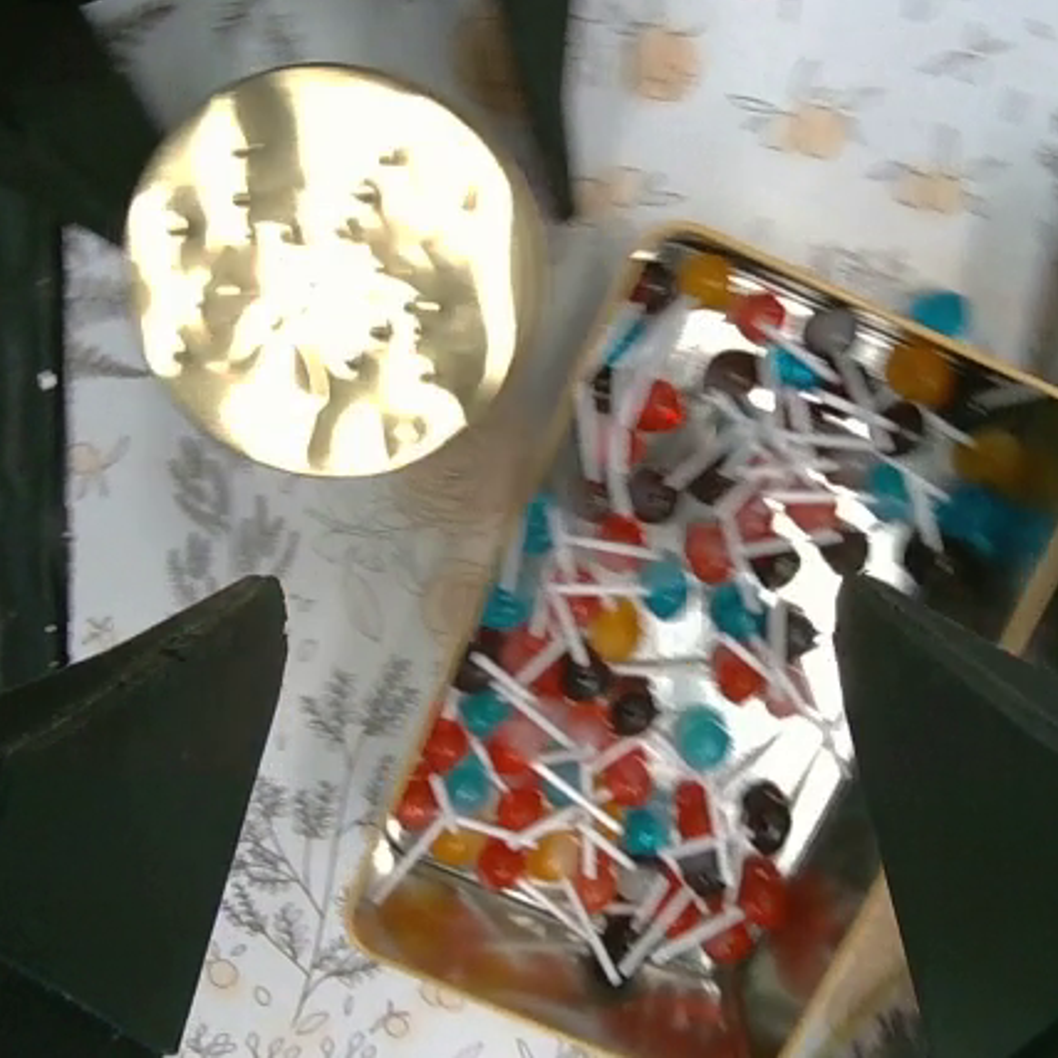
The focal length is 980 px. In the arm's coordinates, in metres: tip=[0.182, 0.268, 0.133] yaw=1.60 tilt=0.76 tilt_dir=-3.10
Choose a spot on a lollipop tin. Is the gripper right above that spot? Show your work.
Lollipop tin: at (625, 853)
Spot straight below the gripper: (567, 501)
Offset right in the image ≈ 0.016 m
Offset up in the image ≈ -0.097 m
Image right, in the arm's axes = (cos(yaw), sin(yaw)) = (cos(1.60), sin(1.60)) = (-0.029, 1.000)
Image up, in the arm's axes = (-sin(yaw), cos(yaw)) = (-1.000, -0.029)
Move = offset right · image right + offset up · image up = 0.016 · (-0.029, 1.000) + (-0.097) · (-1.000, -0.029) = (0.097, 0.019) m
Target = tip + move = (0.182, 0.268) + (0.097, 0.019) = (0.279, 0.287) m
Distance to move = √(0.097² + 0.019²) = 0.099 m
Lined up (within 0.02 m)? 0.099 ≥ 0.02, so no
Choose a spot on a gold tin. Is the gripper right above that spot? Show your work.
Gold tin: at (459, 935)
Spot straight below the gripper: (567, 501)
Offset right in the image ≈ -0.029 m
Offset up in the image ≈ -0.121 m
Image right, in the arm's axes = (cos(yaw), sin(yaw)) = (cos(1.60), sin(1.60)) = (-0.029, 1.000)
Image up, in the arm's axes = (-sin(yaw), cos(yaw)) = (-1.000, -0.029)
Move = offset right · image right + offset up · image up = -0.029 · (-0.029, 1.000) + (-0.121) · (-1.000, -0.029) = (0.122, -0.025) m
Target = tip + move = (0.182, 0.268) + (0.122, -0.025) = (0.304, 0.243) m
Distance to move = √(0.122² + (-0.025)²) = 0.125 m
Lined up (within 0.02 m)? 0.125 ≥ 0.02, so no
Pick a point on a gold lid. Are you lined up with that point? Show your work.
Gold lid: at (338, 246)
Spot straight below the gripper: (567, 501)
Offset right in the image ≈ -0.044 m
Offset up in the image ≈ 0.058 m
Image right, in the arm's axes = (cos(yaw), sin(yaw)) = (cos(1.60), sin(1.60)) = (-0.029, 1.000)
Image up, in the arm's axes = (-sin(yaw), cos(yaw)) = (-1.000, -0.029)
Move = offset right · image right + offset up · image up = -0.044 · (-0.029, 1.000) + 0.058 · (-1.000, -0.029) = (-0.057, -0.046) m
Target = tip + move = (0.182, 0.268) + (-0.057, -0.046) = (0.125, 0.222) m
Distance to move = √((-0.057)² + (-0.046)²) = 0.073 m
Lined up (within 0.02 m)? 0.073 ≥ 0.02, so no
